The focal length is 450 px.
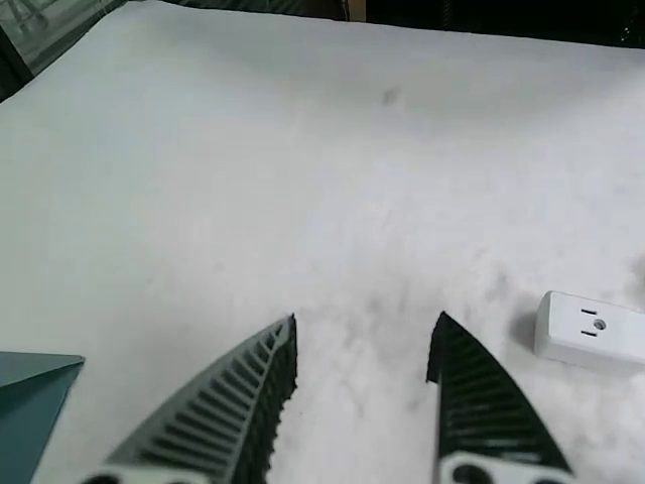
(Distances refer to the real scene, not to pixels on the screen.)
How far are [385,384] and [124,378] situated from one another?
14.1cm

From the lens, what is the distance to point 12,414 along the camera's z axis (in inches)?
9.36

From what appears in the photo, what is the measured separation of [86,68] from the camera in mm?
459

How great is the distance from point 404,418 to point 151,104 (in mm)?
340

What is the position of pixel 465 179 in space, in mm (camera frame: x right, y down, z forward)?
(98, -43, 314)

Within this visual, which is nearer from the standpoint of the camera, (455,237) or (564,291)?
(564,291)

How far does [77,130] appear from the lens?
1.292 ft

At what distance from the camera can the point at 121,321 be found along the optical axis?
27.1 cm

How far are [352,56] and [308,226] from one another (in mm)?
207

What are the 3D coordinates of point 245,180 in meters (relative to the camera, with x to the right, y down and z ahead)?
(-0.057, -0.046, 0.335)

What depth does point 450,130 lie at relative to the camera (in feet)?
1.14

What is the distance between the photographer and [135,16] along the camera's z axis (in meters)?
0.52

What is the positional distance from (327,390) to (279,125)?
8.80 inches

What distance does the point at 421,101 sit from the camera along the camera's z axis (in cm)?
37.3

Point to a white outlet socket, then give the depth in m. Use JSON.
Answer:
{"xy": [590, 327], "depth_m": 0.221}

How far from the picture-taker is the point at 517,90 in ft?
1.22

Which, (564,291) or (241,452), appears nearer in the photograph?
(241,452)

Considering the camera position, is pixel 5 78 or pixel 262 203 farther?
pixel 5 78
